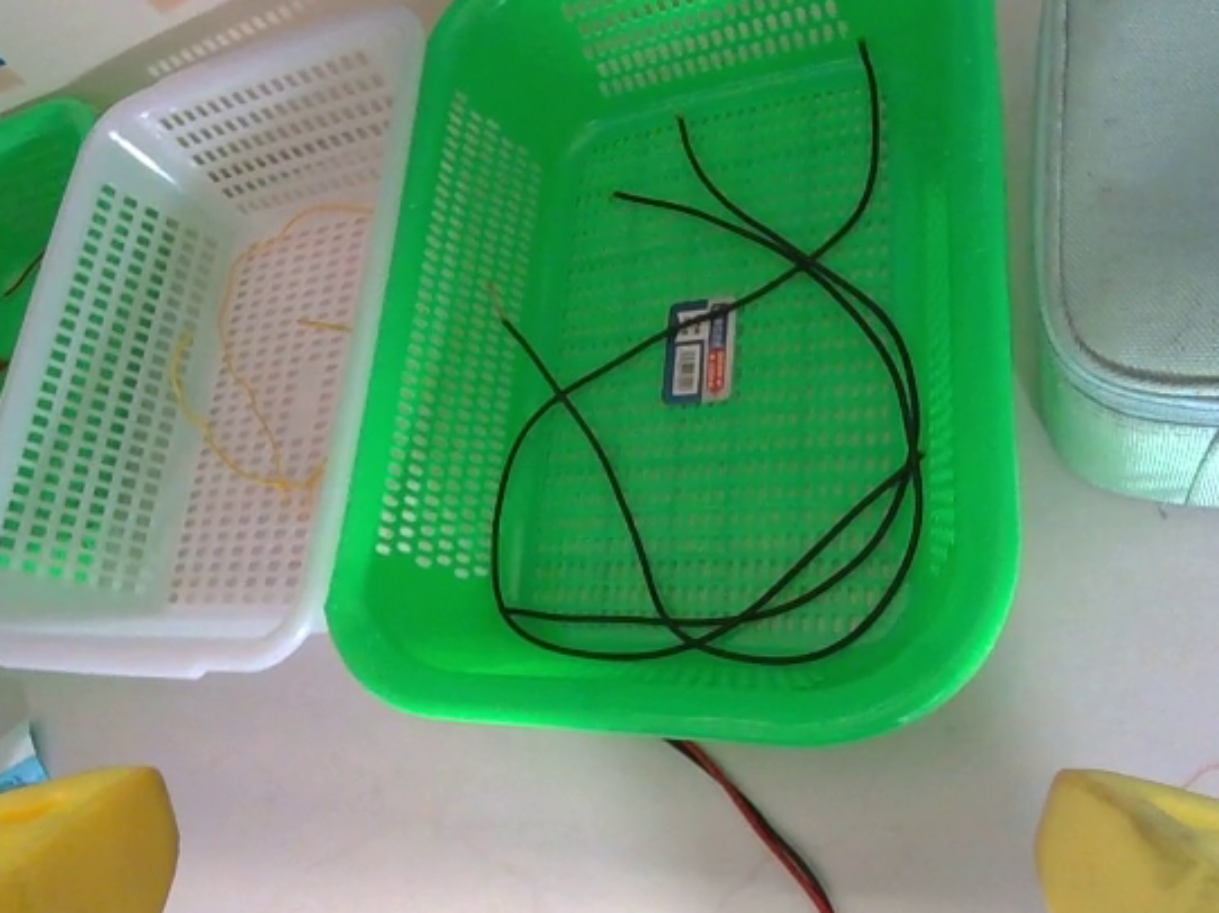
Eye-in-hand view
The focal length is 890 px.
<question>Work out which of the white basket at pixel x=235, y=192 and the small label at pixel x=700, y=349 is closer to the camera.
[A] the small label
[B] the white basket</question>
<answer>A</answer>
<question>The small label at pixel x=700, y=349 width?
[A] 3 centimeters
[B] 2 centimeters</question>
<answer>A</answer>
